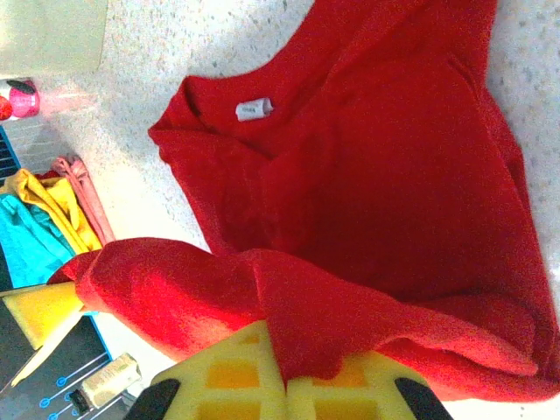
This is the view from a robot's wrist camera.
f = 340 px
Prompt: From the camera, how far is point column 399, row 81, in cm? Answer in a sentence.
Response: The estimated depth of point column 399, row 81 from the camera is 16.3 cm.

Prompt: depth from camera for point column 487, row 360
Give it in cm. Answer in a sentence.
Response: The camera is separated from point column 487, row 360 by 13.8 cm.

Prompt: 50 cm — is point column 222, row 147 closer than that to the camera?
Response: Yes

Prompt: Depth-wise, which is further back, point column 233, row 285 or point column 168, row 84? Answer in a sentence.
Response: Out of point column 233, row 285 and point column 168, row 84, the one further from the camera is point column 168, row 84.

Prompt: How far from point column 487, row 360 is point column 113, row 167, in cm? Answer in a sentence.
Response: Measured in 3D, the distance from point column 113, row 167 to point column 487, row 360 is 40.4 cm.

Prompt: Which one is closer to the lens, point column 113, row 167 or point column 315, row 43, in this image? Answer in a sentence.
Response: From the camera's viewpoint, the closer of point column 113, row 167 and point column 315, row 43 is point column 315, row 43.

